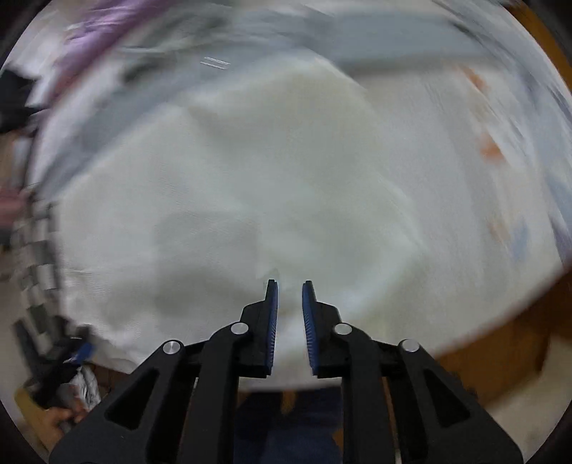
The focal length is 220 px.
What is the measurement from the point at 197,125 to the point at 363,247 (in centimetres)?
23.4

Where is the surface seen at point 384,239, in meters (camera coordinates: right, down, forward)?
(0.092, 0.006, 0.190)

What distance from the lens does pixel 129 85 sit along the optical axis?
0.266 metres

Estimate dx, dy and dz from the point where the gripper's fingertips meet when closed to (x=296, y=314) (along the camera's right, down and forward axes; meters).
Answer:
(0.010, 0.041, 0.072)

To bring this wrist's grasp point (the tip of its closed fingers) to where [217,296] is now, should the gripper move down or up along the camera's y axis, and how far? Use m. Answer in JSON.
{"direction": "down", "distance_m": 0.031}

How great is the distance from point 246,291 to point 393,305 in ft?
0.478

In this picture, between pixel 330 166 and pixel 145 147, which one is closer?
pixel 330 166

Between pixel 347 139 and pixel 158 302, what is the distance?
0.949 ft

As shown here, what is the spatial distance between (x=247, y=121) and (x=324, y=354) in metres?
0.235

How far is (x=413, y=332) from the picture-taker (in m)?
0.184

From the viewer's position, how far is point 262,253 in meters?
0.211

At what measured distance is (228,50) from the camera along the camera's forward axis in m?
0.227

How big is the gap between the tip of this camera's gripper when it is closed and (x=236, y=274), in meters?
0.099

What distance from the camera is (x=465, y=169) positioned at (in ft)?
0.602

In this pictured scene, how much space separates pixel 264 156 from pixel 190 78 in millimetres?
184

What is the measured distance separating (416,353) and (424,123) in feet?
0.795

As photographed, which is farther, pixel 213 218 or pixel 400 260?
pixel 213 218

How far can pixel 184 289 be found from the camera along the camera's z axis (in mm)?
228

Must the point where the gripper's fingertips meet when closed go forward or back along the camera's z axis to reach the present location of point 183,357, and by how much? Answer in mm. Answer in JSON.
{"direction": "back", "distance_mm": 64}

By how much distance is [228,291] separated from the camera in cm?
21.6

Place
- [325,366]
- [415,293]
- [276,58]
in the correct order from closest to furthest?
[325,366] < [415,293] < [276,58]

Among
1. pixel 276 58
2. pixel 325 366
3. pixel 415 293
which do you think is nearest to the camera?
pixel 325 366

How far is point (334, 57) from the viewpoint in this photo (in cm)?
21.6

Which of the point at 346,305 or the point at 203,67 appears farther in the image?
the point at 203,67

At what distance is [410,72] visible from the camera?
0.197m

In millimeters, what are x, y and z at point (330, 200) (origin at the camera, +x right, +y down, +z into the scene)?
(42, -30, 202)

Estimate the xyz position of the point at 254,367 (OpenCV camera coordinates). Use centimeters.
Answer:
(-1.1, 4.7, 6.6)
